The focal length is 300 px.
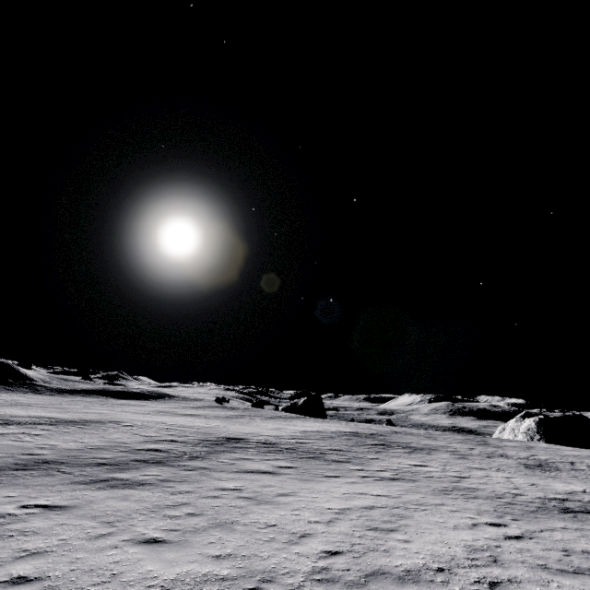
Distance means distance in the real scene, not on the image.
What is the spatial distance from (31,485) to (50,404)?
3851 cm

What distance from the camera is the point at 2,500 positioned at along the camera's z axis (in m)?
8.63

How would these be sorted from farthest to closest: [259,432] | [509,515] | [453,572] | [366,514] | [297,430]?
[297,430] > [259,432] > [509,515] > [366,514] > [453,572]

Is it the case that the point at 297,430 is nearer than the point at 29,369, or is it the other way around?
the point at 297,430

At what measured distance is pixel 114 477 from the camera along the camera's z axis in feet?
38.5

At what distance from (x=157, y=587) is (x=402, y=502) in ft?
30.4

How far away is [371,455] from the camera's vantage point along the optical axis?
2198 centimetres

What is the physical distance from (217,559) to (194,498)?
173 inches

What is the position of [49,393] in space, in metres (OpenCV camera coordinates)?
(-47.37, 18.93, 56.88)

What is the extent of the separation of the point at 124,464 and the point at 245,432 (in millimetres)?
15906

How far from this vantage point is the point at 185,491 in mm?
10570

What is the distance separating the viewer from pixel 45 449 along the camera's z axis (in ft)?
50.3

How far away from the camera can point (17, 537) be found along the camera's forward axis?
21.4ft

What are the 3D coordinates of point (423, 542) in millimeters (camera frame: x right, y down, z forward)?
(3365, 6477, 7719)

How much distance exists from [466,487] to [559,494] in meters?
4.68

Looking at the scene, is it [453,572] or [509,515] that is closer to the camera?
[453,572]

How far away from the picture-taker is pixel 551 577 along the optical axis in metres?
6.43

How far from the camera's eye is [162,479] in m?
11.8

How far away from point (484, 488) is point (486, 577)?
35.4ft

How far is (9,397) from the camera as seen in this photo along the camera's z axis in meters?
43.6

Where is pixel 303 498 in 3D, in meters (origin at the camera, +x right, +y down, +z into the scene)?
(0.32, 7.45, 10.81)

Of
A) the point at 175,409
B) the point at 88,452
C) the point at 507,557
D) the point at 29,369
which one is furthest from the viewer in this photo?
the point at 29,369

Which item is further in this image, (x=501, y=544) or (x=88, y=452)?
(x=88, y=452)
